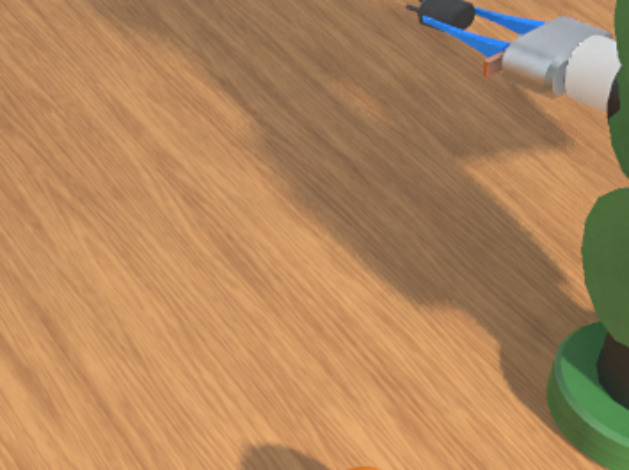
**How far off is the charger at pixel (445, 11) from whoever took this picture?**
~1.22 m

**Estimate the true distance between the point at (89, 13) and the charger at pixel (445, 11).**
~0.39 m

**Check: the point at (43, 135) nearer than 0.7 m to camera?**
no

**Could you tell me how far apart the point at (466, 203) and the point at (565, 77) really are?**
~0.16 m

